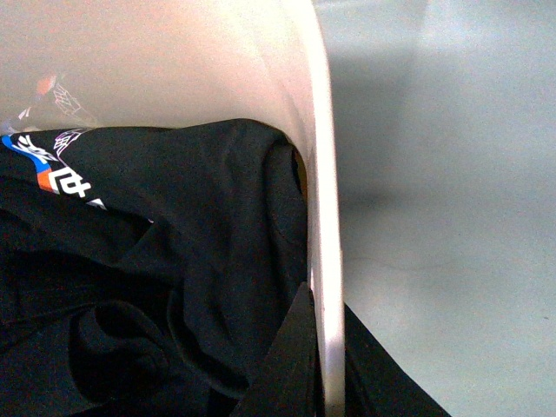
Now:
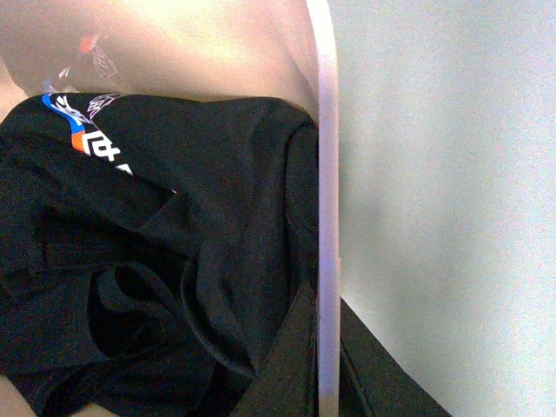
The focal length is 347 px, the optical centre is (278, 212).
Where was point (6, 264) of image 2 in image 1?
out of view
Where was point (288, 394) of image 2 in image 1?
on the gripper
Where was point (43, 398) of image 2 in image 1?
out of view
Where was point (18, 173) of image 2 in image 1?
out of view
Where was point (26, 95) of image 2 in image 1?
out of view
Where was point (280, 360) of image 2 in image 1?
on the gripper
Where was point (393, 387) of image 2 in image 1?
on the gripper
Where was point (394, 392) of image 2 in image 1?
on the gripper
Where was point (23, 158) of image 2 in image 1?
out of view
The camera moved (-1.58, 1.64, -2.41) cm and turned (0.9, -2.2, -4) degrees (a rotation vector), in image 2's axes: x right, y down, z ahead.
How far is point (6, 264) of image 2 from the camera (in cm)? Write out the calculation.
Match in image 1: out of view, so can't triangulate
Depth ≈ 23.3 cm
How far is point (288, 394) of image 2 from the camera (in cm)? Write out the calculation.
Match in image 1: it moves with the camera, so can't triangulate
Depth ≈ 6.2 cm
